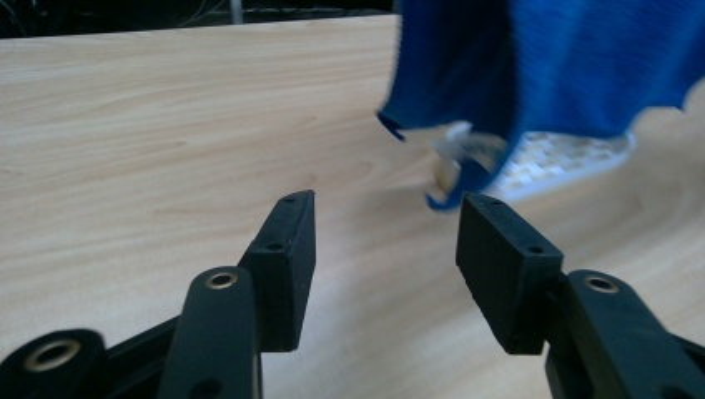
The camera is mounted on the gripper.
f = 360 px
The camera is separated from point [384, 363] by 17.2 cm.
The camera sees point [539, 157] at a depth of 27.1 cm.
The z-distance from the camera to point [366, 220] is 22.6 cm.
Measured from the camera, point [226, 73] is 31.6 cm away.
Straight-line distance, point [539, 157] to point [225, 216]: 22.8 cm.
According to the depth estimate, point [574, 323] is 6.3 cm from the camera.
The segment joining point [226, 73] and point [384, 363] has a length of 26.9 cm.
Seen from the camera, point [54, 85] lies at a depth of 27.7 cm.
